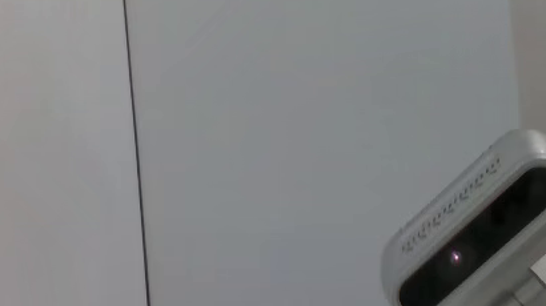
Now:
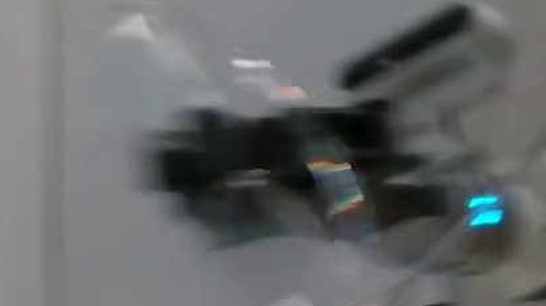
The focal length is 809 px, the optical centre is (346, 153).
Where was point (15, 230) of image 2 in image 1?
out of view
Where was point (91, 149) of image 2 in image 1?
[200, 240]
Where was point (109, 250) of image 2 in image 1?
out of view
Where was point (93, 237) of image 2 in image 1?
out of view
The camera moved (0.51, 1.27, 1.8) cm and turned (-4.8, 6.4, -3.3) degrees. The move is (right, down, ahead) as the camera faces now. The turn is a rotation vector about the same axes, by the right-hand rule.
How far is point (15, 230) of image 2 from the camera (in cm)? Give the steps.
Same point in image 1: out of view, so can't triangulate
Estimated depth: about 75.3 cm
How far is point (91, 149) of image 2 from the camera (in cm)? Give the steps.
Same point in image 1: (200, 240)
Lens distortion: small
With the camera's turn undone = (200, 240) rotated by (4.8, -6.4, 3.3) degrees = (102, 162)
Disparity in y = 162 - 149 = 13 px
Pixels from centre = 162 - 153 = 9 px
Depth = (focal length * move down - pixels from centre * move ahead) / disparity = (809 * 1.27 - 9 * 1.8) / 13 = (1027.43 - 16.2) / 13 = 1011.23 / 13 = 77.8 cm
